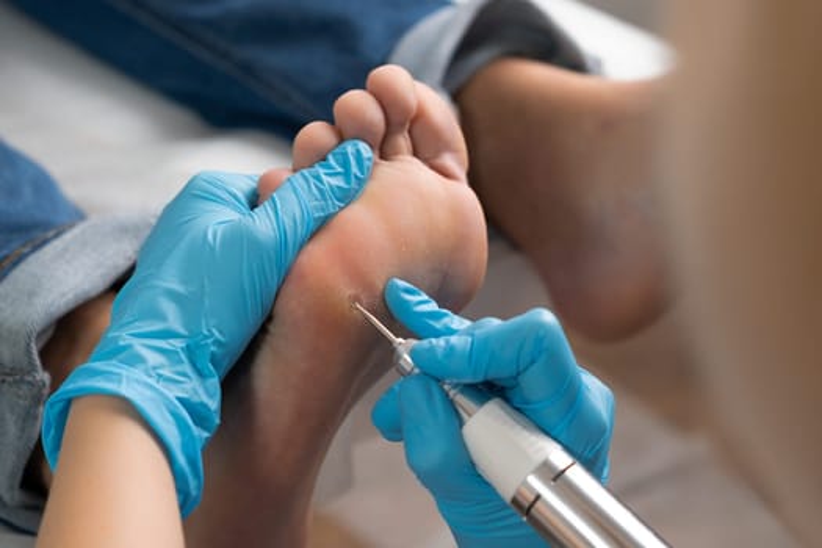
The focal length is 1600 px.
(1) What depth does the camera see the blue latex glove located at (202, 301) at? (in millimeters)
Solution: 690 millimeters.
